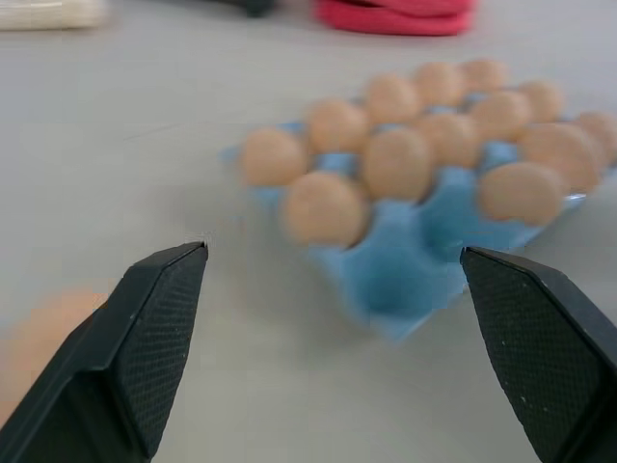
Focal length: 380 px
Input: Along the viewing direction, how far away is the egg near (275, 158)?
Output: Around 20.0 cm.
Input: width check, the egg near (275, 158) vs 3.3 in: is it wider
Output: no
